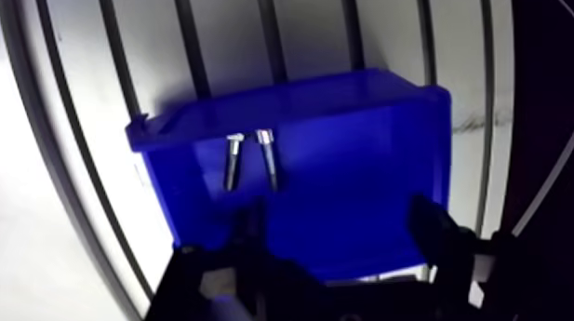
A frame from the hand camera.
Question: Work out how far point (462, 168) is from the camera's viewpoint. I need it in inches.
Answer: From where the picture was taken, point (462, 168) is about 10.0 inches away.

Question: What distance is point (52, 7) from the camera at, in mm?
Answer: The z-distance from the camera to point (52, 7) is 186 millimeters.

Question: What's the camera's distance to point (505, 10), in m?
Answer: The estimated depth of point (505, 10) from the camera is 0.205 meters.

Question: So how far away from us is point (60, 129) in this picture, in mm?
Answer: Point (60, 129) has a depth from the camera of 223 millimeters.

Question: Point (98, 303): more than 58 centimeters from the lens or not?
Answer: nope

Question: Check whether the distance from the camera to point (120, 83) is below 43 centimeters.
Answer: yep

